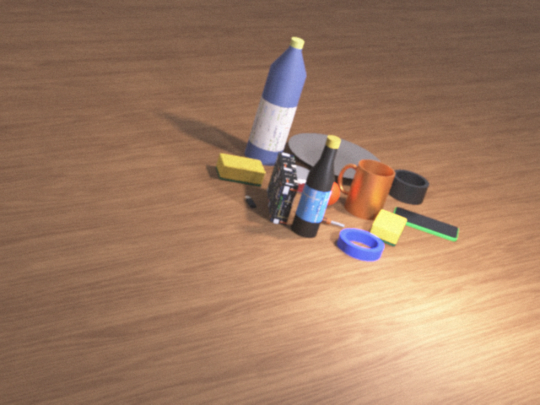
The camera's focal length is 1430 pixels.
the bottle seen at (316, 191) actual length: 0.24 m.
the sponge seen at (388, 227) - width: 0.07 m.
the bottle seen at (316, 191) width, estimated: 0.06 m.
point-to-point distance the sponge seen at (388, 227)–the roll of tape seen at (358, 250): 0.15 m.
the box seen at (282, 188) depth from viewpoint: 3.13 m.
